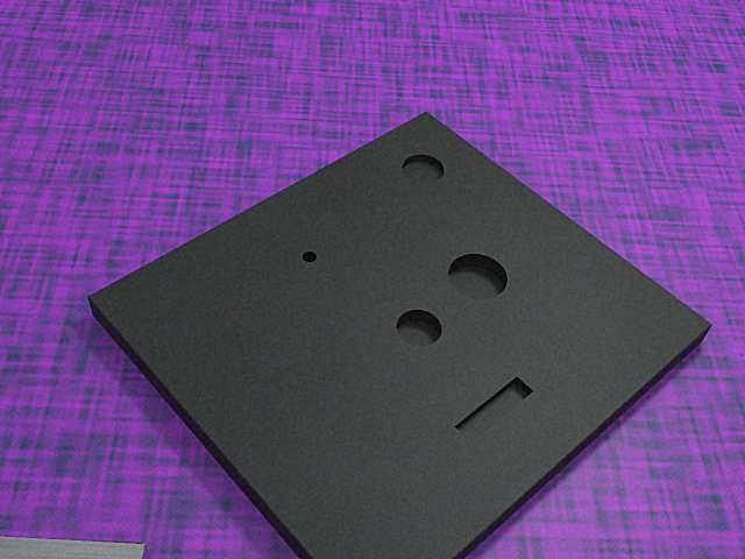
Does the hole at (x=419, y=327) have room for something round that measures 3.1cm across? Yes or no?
no
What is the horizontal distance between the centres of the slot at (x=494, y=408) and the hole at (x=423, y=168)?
14.3cm
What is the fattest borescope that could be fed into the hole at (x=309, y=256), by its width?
0.7cm
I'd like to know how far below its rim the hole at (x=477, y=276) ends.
0.9cm
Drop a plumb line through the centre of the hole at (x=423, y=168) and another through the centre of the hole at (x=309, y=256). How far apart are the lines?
8.4cm
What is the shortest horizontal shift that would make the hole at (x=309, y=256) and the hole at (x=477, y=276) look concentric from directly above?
7.8cm
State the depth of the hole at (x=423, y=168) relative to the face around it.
0.5cm
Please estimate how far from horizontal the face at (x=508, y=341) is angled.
0°
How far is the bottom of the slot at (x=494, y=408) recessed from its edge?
0.5cm
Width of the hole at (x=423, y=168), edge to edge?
2.1cm
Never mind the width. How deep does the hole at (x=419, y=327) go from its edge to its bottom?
0.8cm
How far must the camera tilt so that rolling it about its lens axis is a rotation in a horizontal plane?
40°
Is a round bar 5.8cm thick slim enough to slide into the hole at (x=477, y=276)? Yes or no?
no
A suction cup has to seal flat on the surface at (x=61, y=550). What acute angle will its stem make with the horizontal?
90°
